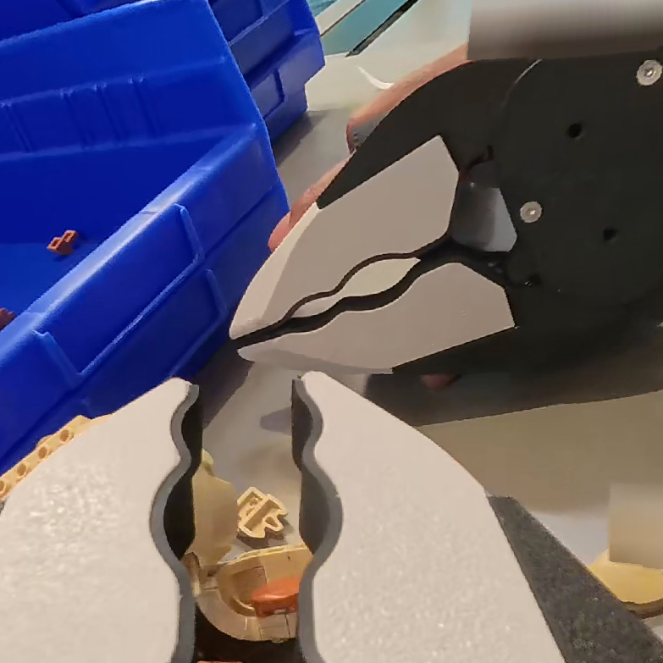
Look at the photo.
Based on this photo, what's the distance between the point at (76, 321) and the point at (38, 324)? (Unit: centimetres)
roughly 1.4 cm
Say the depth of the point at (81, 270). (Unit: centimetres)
roughly 22.7 cm
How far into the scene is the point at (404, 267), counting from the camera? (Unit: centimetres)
roughly 31.5 cm
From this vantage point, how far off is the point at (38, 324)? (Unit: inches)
roughly 8.0 in
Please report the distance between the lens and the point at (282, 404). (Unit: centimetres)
roughly 26.7 cm
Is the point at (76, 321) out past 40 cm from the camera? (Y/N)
N
